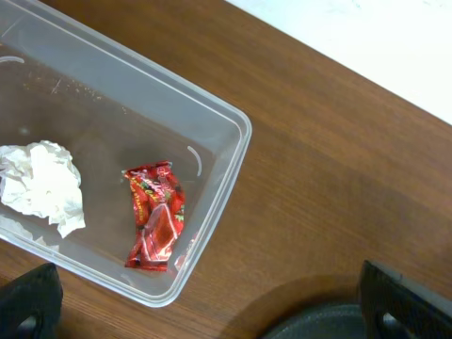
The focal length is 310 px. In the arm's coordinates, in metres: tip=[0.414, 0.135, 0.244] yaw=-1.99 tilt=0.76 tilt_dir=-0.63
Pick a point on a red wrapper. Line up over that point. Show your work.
Red wrapper: at (157, 193)
Where the gripper would land: (167, 264)
Gap right in the image ≈ -0.013 m
Gap up in the image ≈ 0.072 m
Image right, in the arm's axes = (cos(yaw), sin(yaw)) = (cos(-1.99), sin(-1.99)) = (-0.407, -0.913)
Image up, in the arm's axes = (-sin(yaw), cos(yaw)) = (0.913, -0.407)
Move = gap right · image right + gap up · image up = -0.013 · (-0.407, -0.913) + 0.072 · (0.913, -0.407) = (0.071, -0.017) m
Goal = tip + move = (0.414, 0.135) + (0.071, -0.017) = (0.485, 0.118) m
Length of the move = √(0.071² + (-0.017)²) = 0.073 m
Lined up before moving (within 0.02 m)? 0.073 ≥ 0.02, so no
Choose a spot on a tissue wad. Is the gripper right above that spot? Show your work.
Tissue wad: at (40, 191)
Where the gripper would land: (167, 264)
Gap right in the image ≈ -0.126 m
Gap up in the image ≈ 0.066 m
Image right, in the arm's axes = (cos(yaw), sin(yaw)) = (cos(-1.99), sin(-1.99)) = (-0.407, -0.913)
Image up, in the arm's axes = (-sin(yaw), cos(yaw)) = (0.913, -0.407)
Move = gap right · image right + gap up · image up = -0.126 · (-0.407, -0.913) + 0.066 · (0.913, -0.407) = (0.112, 0.088) m
Goal = tip + move = (0.414, 0.135) + (0.112, 0.088) = (0.526, 0.223) m
Length of the move = √(0.112² + 0.088²) = 0.142 m
Lined up (within 0.02 m)? 0.142 ≥ 0.02, so no
